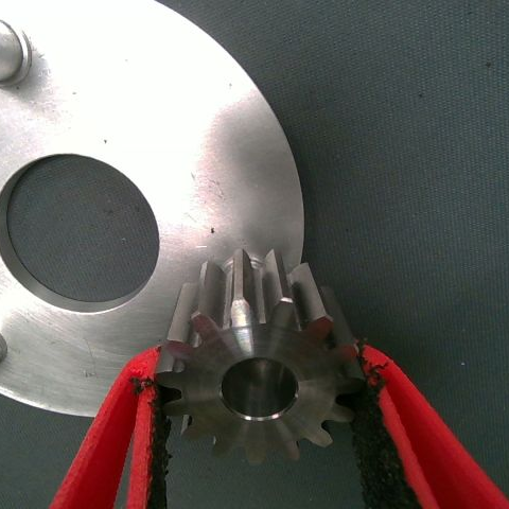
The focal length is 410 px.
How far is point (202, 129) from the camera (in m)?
0.113
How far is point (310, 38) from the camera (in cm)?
11.0
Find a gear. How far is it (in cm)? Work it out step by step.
Position in the image: (259, 368)
Edges: (170, 330), (360, 386)
Apparent span = √((360 − 170)² + (386 − 330)²) = 198 px
Actual span ≈ 3.9 cm
Distance = focal length × actual span / apparent span = 410 × 3.9 / 198 = 8.1 cm
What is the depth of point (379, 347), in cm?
14.4
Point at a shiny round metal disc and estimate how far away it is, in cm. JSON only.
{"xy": [128, 89], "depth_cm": 10.9}
